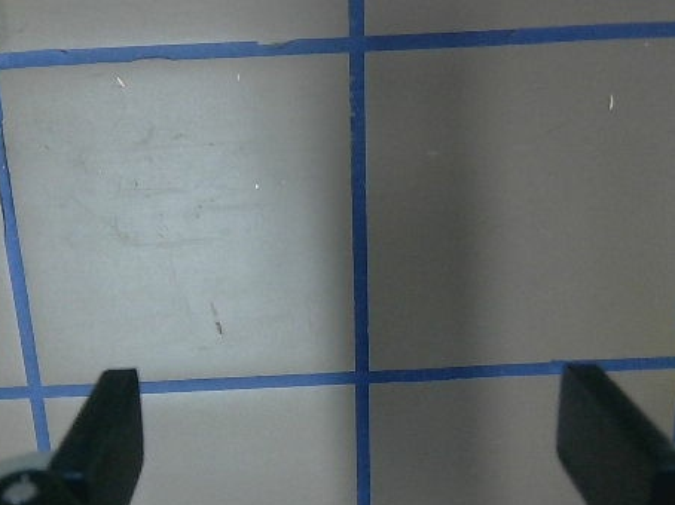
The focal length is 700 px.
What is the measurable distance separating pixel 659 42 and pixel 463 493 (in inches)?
14.06

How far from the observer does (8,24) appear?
424mm

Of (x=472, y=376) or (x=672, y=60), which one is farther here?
(x=472, y=376)

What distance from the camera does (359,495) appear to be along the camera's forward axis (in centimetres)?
55.2

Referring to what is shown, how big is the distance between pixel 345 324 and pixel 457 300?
81 millimetres

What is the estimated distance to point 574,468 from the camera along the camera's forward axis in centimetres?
14.2

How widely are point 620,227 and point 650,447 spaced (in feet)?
1.348

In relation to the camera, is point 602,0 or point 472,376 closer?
point 602,0

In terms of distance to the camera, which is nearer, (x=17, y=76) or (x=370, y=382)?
(x=17, y=76)

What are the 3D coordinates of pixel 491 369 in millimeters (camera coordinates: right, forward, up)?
(113, 524, -85)

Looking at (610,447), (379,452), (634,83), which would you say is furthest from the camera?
(379,452)

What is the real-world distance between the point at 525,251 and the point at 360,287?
0.118 m

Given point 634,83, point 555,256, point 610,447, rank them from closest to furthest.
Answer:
point 610,447 < point 634,83 < point 555,256

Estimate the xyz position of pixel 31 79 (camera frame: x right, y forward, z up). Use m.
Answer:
(-0.198, 0.436, 0.112)

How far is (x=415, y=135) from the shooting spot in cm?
46.5

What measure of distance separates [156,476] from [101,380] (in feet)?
1.426

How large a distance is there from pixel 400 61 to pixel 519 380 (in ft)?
0.823

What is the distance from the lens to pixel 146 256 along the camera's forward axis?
479 millimetres

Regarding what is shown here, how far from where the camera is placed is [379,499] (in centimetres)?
55.4

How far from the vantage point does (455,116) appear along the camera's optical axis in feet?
1.517

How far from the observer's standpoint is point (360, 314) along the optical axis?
50.4cm

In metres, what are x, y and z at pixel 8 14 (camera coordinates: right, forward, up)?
(-0.209, 0.422, 0.151)

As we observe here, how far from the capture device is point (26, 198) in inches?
18.12
